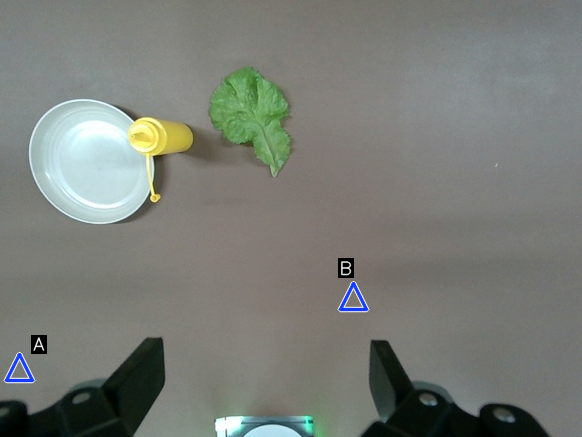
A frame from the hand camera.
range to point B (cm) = 64.8
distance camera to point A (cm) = 69.5
